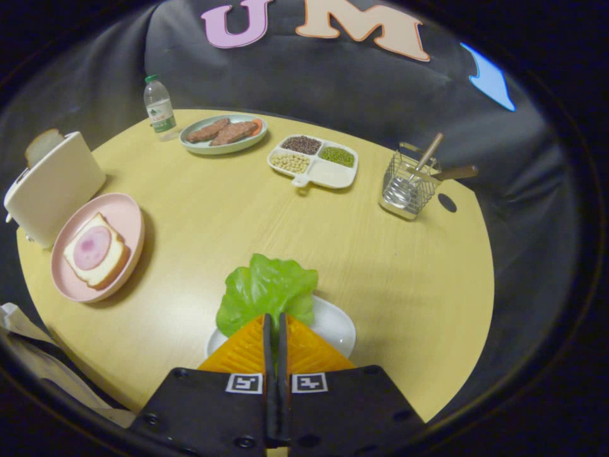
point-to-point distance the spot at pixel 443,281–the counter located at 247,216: 33.7 centimeters
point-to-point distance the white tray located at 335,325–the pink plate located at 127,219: 33.7 centimeters
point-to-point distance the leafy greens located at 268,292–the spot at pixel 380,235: 22.2 centimeters
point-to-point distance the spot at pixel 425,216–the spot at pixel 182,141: 53.8 centimeters
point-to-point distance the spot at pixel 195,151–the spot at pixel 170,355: 40.8 centimeters
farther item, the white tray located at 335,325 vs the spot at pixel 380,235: The spot at pixel 380,235
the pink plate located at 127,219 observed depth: 23.4 centimeters
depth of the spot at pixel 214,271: 23.3 centimeters
